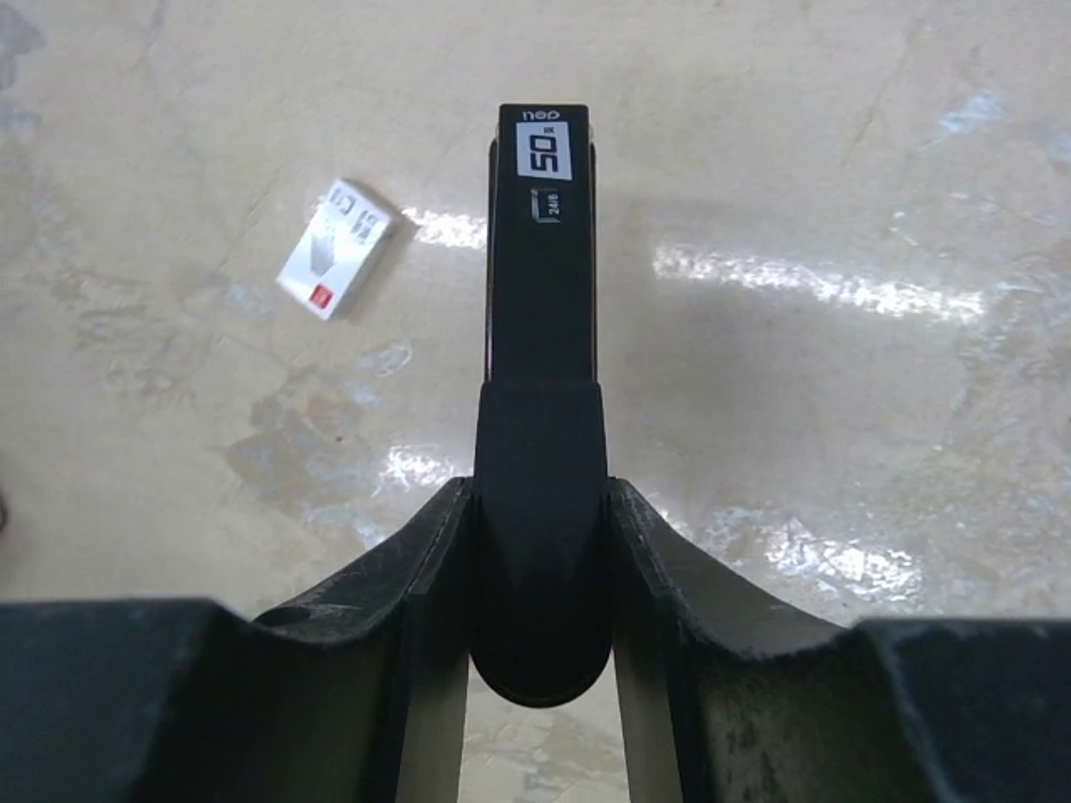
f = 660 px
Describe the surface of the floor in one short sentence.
The floor is glossy and beige with worn, scuffed patches and bright reflections.

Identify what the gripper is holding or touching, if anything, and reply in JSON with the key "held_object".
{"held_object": "black stapler"}

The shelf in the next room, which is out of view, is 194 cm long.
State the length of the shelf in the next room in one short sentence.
The shelf in the next room is 194 cm long.

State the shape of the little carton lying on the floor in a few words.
A small rectangular box

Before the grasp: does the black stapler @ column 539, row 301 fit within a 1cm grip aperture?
No

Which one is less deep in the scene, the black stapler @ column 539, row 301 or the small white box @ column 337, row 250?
The black stapler

